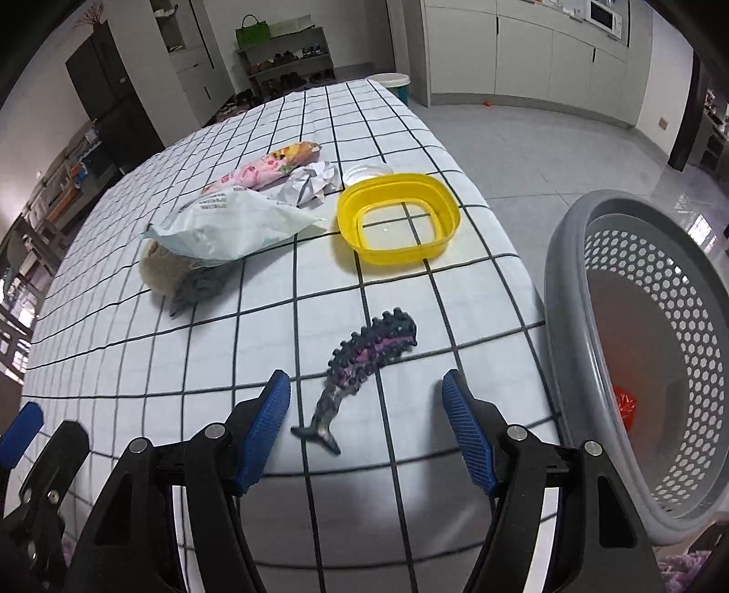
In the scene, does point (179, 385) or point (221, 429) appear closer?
point (221, 429)

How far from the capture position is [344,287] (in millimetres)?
155

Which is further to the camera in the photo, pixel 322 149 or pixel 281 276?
pixel 322 149

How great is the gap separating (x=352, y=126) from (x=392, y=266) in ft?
0.703

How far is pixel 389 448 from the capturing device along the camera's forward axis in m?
0.109

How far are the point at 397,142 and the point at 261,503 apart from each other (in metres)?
0.294

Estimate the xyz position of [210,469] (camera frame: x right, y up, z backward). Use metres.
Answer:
(-0.041, -0.042, -0.057)

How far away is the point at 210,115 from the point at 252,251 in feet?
7.645

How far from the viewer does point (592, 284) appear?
0.702ft

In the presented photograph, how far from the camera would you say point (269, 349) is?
14.2 centimetres

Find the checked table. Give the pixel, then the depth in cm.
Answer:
(255, 347), 14.4 cm

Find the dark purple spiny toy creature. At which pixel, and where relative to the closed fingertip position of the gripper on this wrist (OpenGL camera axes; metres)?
[365, 361], offset (-0.001, 0.015, 0.008)

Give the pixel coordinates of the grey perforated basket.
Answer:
[638,365]

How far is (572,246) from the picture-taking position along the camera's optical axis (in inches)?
4.56

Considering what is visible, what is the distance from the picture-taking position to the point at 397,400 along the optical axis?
12.0 centimetres

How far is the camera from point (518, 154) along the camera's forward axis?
0.935m

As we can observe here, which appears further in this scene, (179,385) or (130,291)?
(130,291)

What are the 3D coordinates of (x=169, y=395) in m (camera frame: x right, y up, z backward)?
(-0.121, -0.051, -0.136)

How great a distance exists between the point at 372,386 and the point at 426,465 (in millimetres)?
44

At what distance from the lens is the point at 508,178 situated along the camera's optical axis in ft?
2.808
